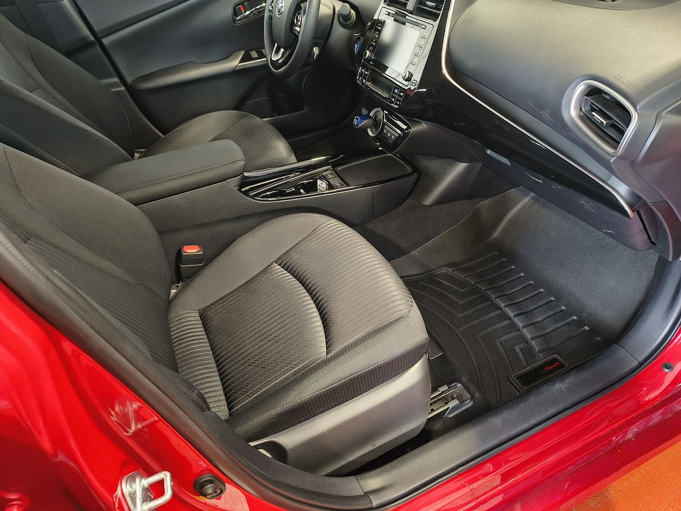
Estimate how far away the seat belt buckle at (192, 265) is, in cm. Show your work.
Endpoints: (185, 245), (185, 281)
Real span ≈ 7.9 cm
Span in the image = 281 - 245 = 36 px
Focal length ≈ 470 px
Depth = focal length * real span / span in the image = 470 * 7.9 / 36 = 103.1 cm
